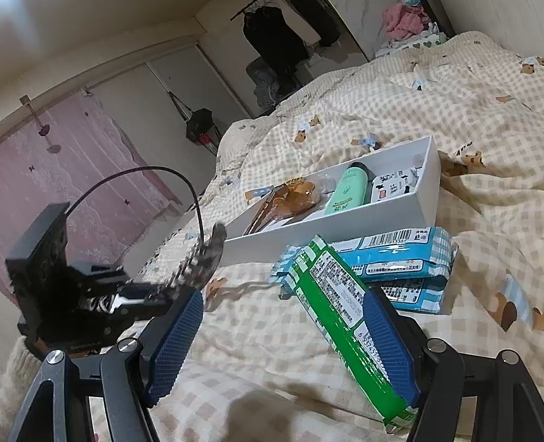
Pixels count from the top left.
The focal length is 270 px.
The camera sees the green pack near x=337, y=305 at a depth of 14 cm.
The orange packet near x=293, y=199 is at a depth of 38 cm.
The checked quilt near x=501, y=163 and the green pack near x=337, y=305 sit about 24 cm from each other.
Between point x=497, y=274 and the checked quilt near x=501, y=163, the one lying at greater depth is the checked quilt near x=501, y=163.
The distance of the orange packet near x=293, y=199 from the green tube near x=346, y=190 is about 9 cm.
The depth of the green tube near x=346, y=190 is 31 cm.
